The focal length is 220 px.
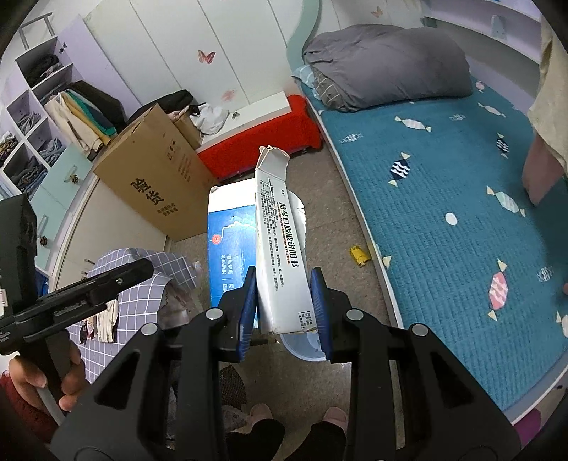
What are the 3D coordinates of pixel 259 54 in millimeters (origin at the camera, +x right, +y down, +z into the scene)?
(-178, -1108, 1157)

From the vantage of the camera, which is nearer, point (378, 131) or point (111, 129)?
point (378, 131)

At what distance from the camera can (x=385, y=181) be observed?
64.8 cm

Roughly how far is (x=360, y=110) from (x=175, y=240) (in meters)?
1.459

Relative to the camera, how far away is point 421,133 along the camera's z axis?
70.5 centimetres

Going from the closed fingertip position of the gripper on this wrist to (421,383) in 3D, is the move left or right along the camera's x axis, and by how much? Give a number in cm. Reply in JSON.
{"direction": "right", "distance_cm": 3.9}

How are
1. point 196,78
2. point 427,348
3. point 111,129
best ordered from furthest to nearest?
1. point 196,78
2. point 111,129
3. point 427,348

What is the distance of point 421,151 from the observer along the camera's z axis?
0.659 meters

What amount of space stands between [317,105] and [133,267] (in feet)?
3.777

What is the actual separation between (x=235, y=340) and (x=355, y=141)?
85.7 cm

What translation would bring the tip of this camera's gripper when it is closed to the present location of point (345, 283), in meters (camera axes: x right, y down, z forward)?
(0.267, 0.252, 0.801)

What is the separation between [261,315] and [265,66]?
158.0 cm

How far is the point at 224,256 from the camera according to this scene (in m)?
0.157

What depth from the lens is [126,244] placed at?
3.475ft

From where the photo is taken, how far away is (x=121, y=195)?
1.047 meters

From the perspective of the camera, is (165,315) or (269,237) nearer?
(269,237)

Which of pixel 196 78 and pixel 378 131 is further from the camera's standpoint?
pixel 196 78

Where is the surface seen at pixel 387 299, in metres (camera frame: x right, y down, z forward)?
(0.277, 0.219, 0.524)

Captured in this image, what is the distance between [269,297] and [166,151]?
115.8cm

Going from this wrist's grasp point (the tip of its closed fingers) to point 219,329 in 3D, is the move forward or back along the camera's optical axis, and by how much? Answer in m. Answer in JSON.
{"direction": "back", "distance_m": 0.056}

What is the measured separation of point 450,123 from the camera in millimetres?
678

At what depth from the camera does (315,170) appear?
1.383 m

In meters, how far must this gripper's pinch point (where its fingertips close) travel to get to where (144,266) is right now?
0.124

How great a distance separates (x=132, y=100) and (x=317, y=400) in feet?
6.956

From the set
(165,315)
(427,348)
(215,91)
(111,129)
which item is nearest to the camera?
(427,348)

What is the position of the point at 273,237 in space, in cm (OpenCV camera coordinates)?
(-0.8, 1.1, 13.1)

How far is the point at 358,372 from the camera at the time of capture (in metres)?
0.050
